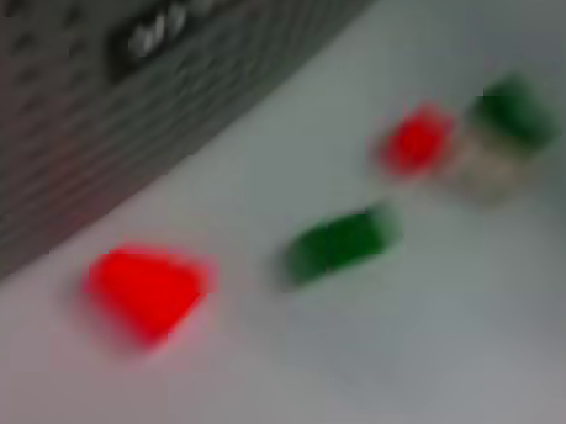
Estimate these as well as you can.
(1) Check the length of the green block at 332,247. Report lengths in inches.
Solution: 1.7
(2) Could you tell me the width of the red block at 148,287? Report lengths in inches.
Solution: 1.2
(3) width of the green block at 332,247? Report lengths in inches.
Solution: 0.6
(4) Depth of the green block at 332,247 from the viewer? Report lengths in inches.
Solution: 9.9
